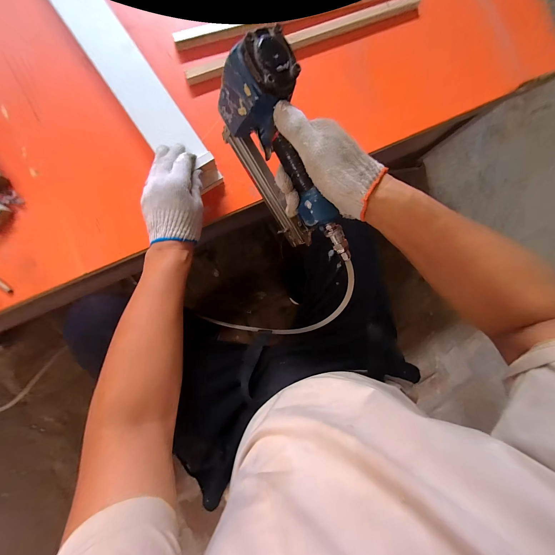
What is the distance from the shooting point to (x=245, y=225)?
2.968ft

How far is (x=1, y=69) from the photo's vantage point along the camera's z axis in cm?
41.4

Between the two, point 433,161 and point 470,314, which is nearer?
point 470,314

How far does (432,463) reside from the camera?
0.663 feet

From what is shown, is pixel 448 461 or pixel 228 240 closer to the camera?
pixel 448 461

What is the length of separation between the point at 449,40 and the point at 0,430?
73.88 inches

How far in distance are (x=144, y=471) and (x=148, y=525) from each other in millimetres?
48

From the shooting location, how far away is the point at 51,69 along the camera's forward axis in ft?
1.358

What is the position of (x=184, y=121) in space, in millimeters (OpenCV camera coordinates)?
(-164, -274, 419)

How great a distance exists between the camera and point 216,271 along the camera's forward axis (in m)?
0.909

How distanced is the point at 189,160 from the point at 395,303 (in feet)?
3.377

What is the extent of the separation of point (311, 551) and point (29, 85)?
741 millimetres

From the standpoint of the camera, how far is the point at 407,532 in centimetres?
17.0

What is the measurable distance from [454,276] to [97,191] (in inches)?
22.45

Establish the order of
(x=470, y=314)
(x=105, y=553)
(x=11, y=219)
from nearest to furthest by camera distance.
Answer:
1. (x=105, y=553)
2. (x=470, y=314)
3. (x=11, y=219)

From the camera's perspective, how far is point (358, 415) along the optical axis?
0.945 feet

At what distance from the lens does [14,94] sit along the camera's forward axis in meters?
0.415

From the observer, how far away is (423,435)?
23.2 centimetres

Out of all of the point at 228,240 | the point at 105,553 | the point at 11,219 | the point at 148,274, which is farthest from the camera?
the point at 228,240

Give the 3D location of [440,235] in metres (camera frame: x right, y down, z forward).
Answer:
(0.174, -0.045, 0.254)

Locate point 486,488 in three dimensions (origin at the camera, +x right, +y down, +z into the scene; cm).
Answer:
(14.9, 15.1, 17.1)

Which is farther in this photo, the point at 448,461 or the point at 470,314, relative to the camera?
the point at 470,314

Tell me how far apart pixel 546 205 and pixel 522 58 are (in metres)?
0.924
